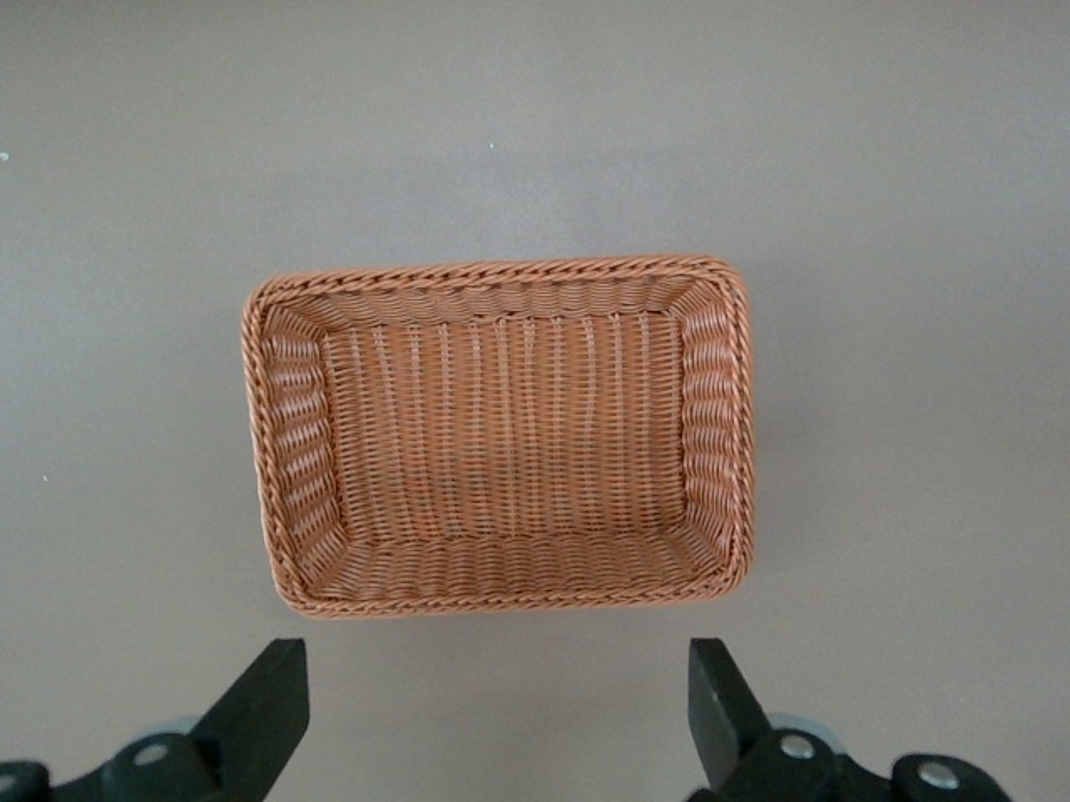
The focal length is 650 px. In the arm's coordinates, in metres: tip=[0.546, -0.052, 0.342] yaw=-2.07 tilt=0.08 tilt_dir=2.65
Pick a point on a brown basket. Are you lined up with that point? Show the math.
Brown basket: pixel (719, 420)
Spot straight below the gripper: (526, 416)
Error right in the image: about 0.137 m
Error up in the image: about 0.001 m
Image right, in the arm's axes = (cos(yaw), sin(yaw)) = (cos(-2.07), sin(-2.07)) = (-0.479, -0.878)
Image up, in the arm's axes = (-sin(yaw), cos(yaw)) = (0.878, -0.479)
Move = error right * image right + error up * image up = 0.137 * (-0.479, -0.878) + 0.001 * (0.878, -0.479) = (-0.065, -0.121) m
Target = tip + move = (0.546, -0.052) + (-0.065, -0.121) = (0.481, -0.173) m
Length of the move = sqrt((-0.065)^2 + (-0.121)^2) = 0.137 m
Lined up (within 0.02 m)? 0.137 >= 0.02, so no
